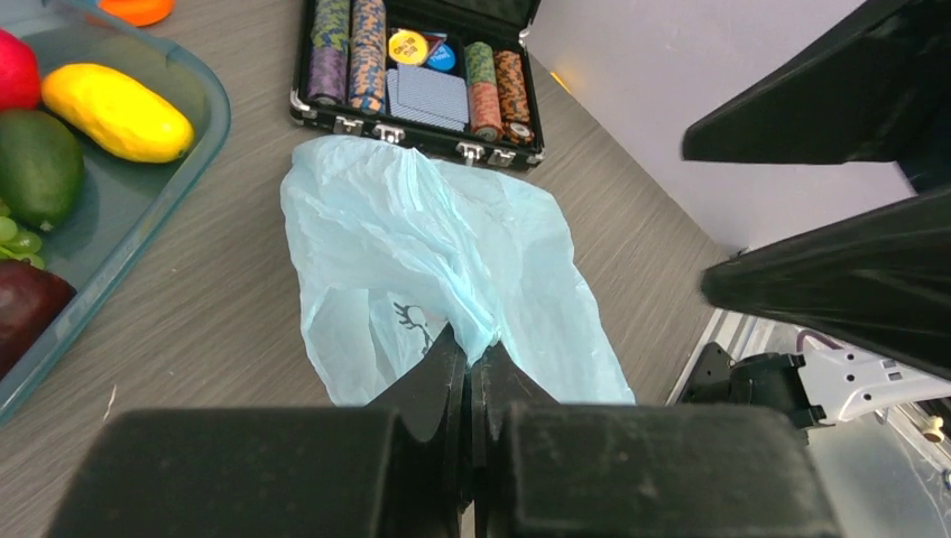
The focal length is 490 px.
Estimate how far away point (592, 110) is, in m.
0.77
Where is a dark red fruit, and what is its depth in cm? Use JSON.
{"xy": [37, 294], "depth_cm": 31.1}
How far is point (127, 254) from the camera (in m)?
0.32
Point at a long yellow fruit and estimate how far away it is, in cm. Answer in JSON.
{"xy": [97, 98], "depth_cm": 39.0}
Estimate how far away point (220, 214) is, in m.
0.45
